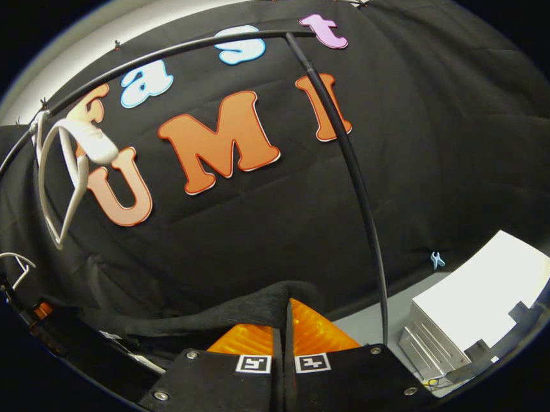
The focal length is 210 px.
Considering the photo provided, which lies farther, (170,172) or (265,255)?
(265,255)

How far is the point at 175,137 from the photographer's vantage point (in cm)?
65.9

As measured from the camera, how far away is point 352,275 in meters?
0.992

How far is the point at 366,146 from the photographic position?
78.5 cm

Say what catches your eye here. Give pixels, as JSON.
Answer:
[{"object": "white hanger", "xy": [70, 160]}, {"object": "black rail", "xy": [174, 49]}]

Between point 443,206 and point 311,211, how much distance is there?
858mm

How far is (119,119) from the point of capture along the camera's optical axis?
0.584 metres

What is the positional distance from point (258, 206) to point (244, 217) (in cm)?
7.3

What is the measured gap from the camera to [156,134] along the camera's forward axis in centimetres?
64.6

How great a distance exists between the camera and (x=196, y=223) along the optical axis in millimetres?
779

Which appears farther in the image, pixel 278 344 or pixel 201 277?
pixel 201 277

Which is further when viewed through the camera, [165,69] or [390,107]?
[390,107]

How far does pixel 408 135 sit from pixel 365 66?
435 millimetres

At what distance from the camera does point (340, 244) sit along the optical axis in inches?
35.92

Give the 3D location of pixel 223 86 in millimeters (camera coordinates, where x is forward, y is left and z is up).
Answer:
(635, 196, 510)

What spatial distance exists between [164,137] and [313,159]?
584 millimetres

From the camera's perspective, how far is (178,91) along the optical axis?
609 millimetres

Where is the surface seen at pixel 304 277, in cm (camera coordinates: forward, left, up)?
(94.3, -14.4, -40.0)
